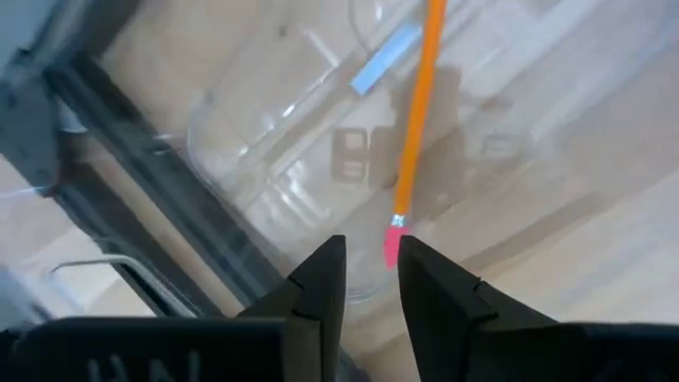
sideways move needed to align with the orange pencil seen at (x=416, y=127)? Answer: Right by 1.1 inches.
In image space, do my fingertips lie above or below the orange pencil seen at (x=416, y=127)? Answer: Below.
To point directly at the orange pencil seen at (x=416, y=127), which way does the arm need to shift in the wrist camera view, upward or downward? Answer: Up.
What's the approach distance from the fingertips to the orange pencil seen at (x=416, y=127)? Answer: About 3.2 inches.
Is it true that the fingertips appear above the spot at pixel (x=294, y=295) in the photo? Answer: Yes.
